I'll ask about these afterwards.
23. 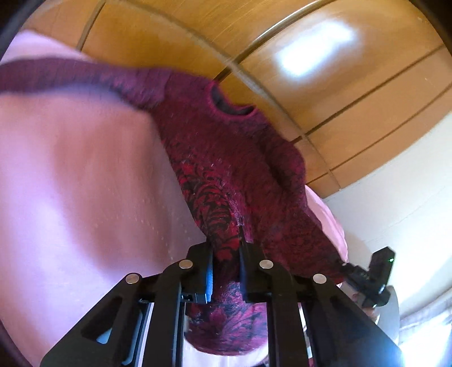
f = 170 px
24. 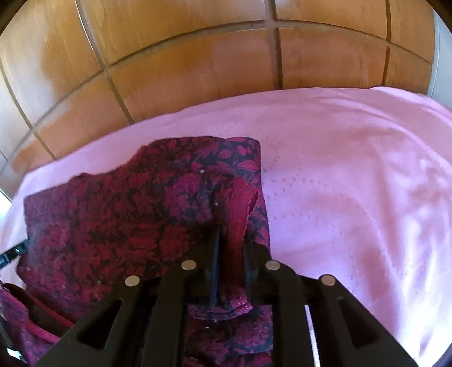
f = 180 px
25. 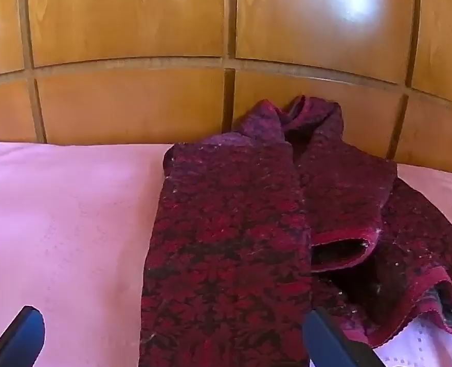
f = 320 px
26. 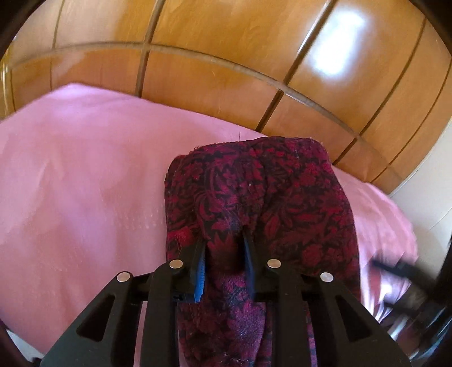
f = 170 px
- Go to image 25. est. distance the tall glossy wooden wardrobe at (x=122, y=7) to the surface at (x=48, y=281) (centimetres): 46.5
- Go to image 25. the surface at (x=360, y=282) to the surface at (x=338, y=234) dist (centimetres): 4.8
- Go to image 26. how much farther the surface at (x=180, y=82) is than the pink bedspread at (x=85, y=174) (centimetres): 19.9
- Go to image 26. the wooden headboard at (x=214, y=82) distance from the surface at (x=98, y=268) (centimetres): 46.1
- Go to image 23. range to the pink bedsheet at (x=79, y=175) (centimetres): 14.3
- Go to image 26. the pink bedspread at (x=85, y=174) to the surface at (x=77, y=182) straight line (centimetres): 1.6
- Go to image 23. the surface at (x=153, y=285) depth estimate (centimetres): 6.7
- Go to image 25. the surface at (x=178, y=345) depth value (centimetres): 18.4
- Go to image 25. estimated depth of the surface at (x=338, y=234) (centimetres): 23.7
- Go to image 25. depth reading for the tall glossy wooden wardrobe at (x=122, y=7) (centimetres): 47.5
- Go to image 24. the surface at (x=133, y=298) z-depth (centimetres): 5.5
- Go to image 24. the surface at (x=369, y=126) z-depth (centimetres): 23.3
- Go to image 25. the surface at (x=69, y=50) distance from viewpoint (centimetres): 49.0
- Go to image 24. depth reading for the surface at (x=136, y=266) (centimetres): 11.3
